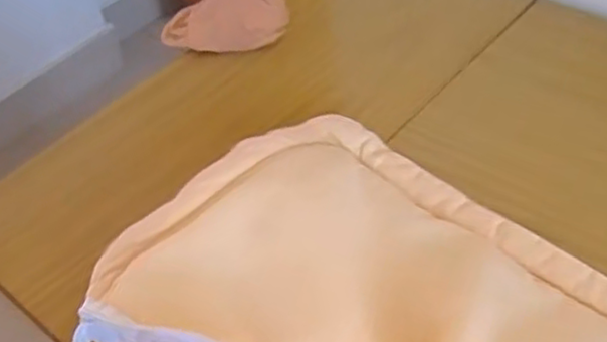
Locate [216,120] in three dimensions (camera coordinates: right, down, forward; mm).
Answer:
(-58, -34, 472)

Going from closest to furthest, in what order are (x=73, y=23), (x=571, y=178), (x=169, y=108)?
(x=571, y=178), (x=169, y=108), (x=73, y=23)

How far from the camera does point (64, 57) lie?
5.263 feet

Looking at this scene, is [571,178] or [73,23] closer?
[571,178]

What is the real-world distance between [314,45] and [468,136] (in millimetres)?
138

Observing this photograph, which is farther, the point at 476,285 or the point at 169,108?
the point at 169,108

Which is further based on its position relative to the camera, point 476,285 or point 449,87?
point 449,87

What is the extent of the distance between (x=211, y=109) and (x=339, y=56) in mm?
102

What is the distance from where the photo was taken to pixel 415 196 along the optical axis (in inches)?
15.98

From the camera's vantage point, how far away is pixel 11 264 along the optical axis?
393mm

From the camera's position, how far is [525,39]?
507mm

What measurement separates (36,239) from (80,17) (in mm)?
1308

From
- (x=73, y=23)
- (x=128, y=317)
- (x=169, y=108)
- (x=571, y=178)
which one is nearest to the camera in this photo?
(x=128, y=317)

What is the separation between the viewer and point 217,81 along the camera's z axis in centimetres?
49.3

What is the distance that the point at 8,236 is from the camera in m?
0.406

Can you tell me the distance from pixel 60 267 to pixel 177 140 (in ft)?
0.374

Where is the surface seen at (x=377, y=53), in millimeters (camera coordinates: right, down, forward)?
(52, -84, 512)

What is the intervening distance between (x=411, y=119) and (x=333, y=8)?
14.0 cm

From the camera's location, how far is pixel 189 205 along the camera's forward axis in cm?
34.9

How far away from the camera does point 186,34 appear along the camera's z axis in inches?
20.58

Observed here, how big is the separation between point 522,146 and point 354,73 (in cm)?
12.5

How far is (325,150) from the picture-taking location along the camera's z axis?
410mm

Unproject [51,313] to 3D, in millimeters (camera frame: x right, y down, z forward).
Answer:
(-138, 78, 378)
